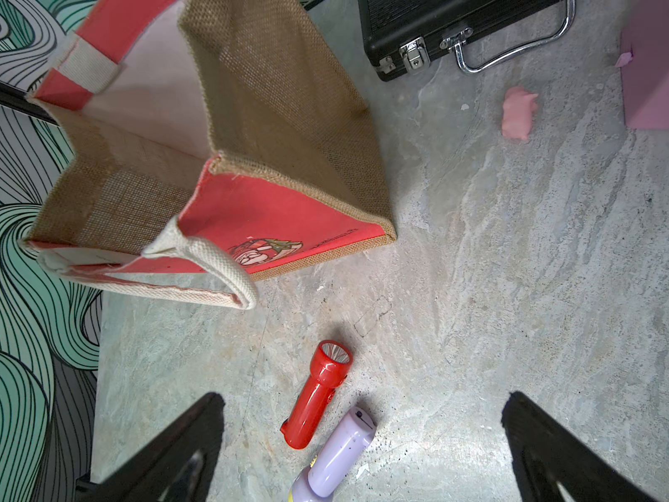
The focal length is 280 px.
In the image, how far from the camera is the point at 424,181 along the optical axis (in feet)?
1.068

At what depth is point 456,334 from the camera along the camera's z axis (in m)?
0.290

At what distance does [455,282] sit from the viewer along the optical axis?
11.66 inches

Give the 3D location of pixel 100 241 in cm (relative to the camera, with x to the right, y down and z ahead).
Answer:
(-21.7, -0.9, 28.2)

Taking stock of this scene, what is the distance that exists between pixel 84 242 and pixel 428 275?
335 mm

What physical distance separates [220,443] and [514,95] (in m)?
0.338

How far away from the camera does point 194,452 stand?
0.287ft

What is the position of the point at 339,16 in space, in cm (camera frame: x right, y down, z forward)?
(1.0, -33.1, 42.4)

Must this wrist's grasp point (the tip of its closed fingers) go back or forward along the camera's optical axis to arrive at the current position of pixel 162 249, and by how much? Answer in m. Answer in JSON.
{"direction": "forward", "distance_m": 0.072}

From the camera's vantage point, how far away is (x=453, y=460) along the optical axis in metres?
0.277

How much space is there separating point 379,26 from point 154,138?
11.30 inches

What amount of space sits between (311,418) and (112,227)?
0.277m

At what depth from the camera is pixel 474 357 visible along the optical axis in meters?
0.279

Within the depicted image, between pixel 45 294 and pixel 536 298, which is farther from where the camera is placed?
pixel 45 294

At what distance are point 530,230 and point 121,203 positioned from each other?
0.399m

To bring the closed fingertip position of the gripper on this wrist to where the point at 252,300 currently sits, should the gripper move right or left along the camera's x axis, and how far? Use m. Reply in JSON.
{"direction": "left", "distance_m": 0.076}

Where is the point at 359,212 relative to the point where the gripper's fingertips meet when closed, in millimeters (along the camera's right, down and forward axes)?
(16, -83, 162)

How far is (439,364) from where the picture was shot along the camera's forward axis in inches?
11.59

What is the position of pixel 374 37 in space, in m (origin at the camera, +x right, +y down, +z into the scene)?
(0.047, -0.225, 0.313)

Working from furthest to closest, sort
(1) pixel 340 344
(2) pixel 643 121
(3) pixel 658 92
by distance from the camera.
(1) pixel 340 344 → (2) pixel 643 121 → (3) pixel 658 92

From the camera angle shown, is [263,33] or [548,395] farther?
[548,395]

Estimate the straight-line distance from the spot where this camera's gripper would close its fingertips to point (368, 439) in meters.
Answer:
0.246

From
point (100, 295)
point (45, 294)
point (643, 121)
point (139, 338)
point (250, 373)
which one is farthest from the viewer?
point (100, 295)

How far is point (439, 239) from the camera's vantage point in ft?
1.016

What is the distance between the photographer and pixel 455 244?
301 mm

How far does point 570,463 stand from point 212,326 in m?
0.484

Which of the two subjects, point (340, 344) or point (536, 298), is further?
point (340, 344)
